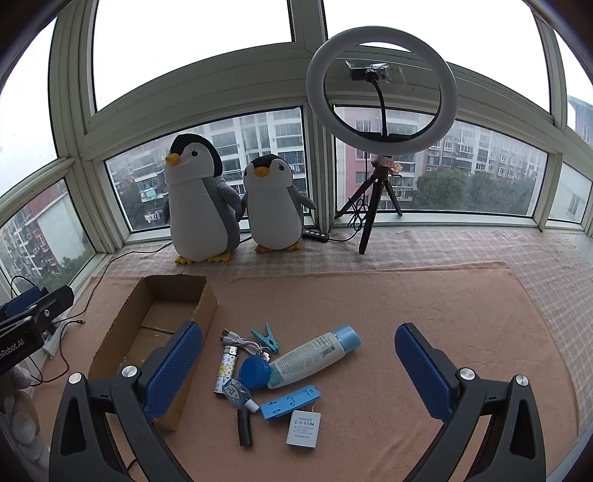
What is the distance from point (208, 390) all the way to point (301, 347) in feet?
0.452

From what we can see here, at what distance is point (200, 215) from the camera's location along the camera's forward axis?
1.329ft

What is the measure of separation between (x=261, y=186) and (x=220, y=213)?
0.319 feet

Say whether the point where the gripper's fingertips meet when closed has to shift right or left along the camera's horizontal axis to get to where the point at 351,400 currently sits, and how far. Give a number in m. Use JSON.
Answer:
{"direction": "right", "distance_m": 0.064}

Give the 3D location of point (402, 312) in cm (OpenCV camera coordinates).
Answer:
(16.3, 9.8, 31.5)

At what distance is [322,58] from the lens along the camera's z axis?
8.07 inches

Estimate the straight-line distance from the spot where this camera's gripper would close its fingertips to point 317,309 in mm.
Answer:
214

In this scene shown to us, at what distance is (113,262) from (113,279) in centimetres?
8.0

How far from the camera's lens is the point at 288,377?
240 mm

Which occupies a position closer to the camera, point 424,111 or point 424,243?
point 424,111

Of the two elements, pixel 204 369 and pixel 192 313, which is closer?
pixel 204 369

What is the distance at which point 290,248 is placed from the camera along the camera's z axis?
444mm

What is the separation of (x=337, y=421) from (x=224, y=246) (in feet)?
1.191

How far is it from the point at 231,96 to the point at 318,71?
0.587ft

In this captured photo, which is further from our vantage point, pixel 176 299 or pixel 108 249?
pixel 108 249

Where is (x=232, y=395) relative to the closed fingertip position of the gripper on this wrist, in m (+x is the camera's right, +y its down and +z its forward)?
(-0.078, 0.136, 0.090)

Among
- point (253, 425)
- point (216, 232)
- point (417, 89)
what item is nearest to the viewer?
point (253, 425)

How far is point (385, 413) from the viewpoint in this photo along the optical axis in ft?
0.663

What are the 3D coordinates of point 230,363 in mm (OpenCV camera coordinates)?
(-87, 150, 261)

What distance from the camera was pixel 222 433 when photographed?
0.189 m

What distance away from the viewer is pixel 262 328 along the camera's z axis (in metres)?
0.312

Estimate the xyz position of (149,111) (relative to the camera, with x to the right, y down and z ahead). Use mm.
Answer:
(-297, -277, 320)

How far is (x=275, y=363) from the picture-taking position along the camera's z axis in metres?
0.252

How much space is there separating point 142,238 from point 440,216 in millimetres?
817

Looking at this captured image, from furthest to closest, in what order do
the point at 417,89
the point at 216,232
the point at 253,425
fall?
the point at 216,232 → the point at 417,89 → the point at 253,425

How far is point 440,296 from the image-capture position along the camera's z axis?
327 millimetres

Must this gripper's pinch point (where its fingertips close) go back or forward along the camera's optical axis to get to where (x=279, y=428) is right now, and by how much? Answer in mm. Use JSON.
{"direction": "forward", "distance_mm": 71}
